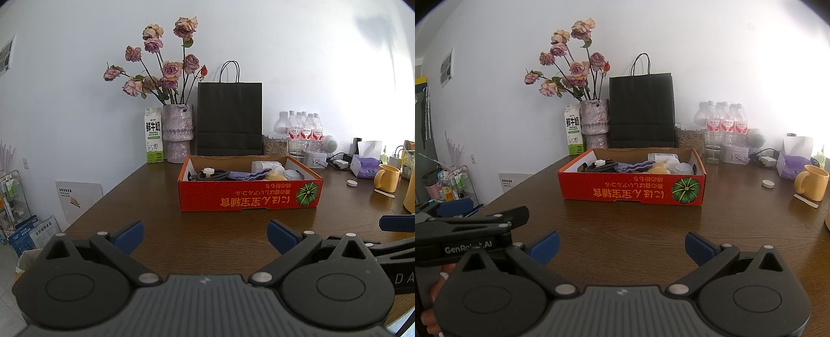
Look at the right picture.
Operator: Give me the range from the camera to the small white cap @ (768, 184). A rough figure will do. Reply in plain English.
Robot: The depth is 432 millimeters.
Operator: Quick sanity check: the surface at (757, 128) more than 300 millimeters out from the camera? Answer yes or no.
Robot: Yes.
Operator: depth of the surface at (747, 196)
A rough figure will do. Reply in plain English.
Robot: It's about 402 millimeters away.
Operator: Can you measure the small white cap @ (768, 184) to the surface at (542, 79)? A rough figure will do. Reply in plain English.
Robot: Just about 1109 millimeters.
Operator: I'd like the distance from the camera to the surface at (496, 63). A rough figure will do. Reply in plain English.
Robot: That's 878 millimeters.
